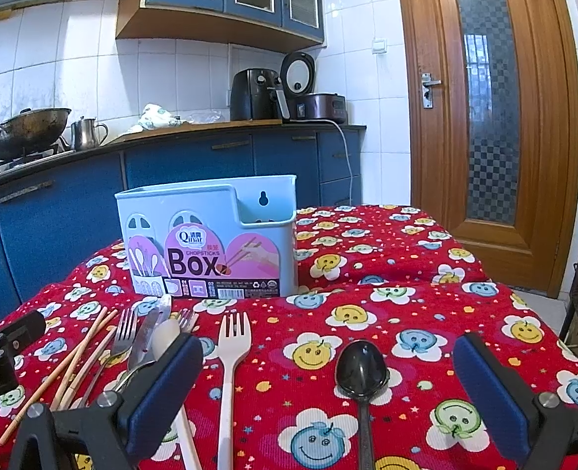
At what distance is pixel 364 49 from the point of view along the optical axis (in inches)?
55.00

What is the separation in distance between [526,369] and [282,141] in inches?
43.96

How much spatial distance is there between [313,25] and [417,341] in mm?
1764

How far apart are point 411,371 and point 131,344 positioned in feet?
0.71

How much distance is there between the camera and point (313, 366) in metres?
0.18

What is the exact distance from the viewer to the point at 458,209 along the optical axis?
4.282 feet

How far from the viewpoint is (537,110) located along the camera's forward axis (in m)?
0.92

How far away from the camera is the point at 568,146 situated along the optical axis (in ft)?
2.83

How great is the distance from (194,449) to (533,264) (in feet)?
5.13

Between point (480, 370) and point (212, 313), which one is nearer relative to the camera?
point (480, 370)

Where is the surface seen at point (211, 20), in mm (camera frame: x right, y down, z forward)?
(-365, -921, 1046)

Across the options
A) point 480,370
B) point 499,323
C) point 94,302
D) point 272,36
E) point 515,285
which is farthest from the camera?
point 272,36

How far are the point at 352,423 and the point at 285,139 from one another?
1.12 m

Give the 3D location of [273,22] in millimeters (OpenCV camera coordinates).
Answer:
(-108, -1034, 1217)

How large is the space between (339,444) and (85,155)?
2.579ft

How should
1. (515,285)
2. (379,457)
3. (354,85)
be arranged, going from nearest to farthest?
(379,457) < (515,285) < (354,85)

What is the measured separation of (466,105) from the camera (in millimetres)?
1132

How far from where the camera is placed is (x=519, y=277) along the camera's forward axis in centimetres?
117.1

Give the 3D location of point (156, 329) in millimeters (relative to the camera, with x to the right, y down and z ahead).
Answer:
(-104, 71, 212)

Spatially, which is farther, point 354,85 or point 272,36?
point 354,85

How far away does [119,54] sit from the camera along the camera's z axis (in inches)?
39.53

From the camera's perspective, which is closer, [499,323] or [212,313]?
[499,323]

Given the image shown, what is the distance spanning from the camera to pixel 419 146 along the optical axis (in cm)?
134.8
